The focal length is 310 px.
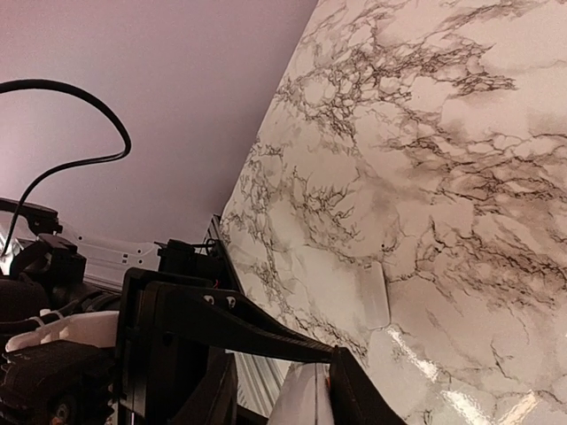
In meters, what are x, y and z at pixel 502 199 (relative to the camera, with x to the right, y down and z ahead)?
(0.162, -0.008, 0.178)

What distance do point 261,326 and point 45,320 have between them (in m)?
0.103

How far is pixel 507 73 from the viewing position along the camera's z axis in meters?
0.186

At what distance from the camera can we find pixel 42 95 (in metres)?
0.531

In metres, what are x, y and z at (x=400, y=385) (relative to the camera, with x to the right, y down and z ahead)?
(0.100, 0.142, 0.206)

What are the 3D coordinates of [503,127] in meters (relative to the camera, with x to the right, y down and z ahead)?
(0.176, -0.064, 0.186)

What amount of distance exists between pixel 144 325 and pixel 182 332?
0.061ft

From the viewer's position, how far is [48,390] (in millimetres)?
62

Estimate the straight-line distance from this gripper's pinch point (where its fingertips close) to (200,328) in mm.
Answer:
44

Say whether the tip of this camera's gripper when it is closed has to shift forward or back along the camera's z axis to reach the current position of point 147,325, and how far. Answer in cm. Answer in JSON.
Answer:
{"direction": "forward", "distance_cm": 2.8}

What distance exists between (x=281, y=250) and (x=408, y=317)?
240mm

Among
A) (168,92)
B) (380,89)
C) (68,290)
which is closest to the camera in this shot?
(68,290)

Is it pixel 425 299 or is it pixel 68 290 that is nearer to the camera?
pixel 68 290

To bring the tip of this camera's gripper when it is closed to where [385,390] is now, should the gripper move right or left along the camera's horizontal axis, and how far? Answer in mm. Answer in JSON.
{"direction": "right", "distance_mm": 90}

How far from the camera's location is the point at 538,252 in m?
0.145

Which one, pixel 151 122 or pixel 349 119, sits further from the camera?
pixel 151 122

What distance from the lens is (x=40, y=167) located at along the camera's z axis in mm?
593

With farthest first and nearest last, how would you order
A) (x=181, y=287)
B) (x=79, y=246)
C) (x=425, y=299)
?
(x=79, y=246) → (x=425, y=299) → (x=181, y=287)

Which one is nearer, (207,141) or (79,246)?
(79,246)

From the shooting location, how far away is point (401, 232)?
25.8 centimetres

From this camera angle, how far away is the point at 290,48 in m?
0.683

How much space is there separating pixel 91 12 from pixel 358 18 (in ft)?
1.898

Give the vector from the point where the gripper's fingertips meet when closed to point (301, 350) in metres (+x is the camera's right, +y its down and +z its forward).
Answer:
(0.008, 0.007, 0.025)

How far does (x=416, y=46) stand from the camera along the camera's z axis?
11.47 inches

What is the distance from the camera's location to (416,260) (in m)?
0.234

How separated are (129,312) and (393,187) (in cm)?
25.0

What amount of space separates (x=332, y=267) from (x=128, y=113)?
1.895ft
